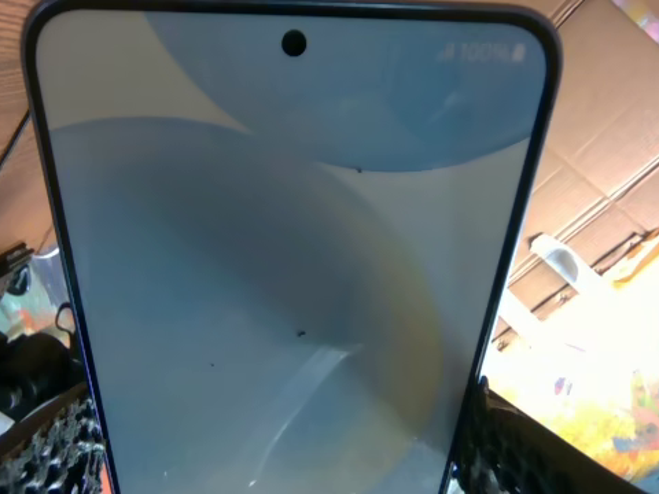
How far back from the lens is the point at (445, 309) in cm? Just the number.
7.9

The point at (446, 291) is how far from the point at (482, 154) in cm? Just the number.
2.3

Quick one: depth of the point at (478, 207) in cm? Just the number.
7.2

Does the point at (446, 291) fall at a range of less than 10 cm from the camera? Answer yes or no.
yes

